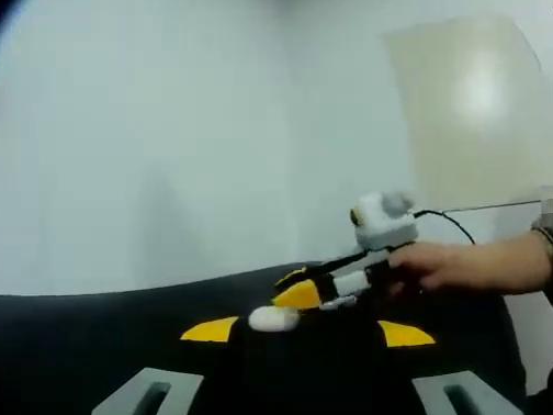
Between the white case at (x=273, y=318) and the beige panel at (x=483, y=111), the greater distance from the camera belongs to the beige panel.
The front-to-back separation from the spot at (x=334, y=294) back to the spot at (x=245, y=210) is 564 millimetres.
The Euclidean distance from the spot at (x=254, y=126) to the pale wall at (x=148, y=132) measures 403 millimetres.
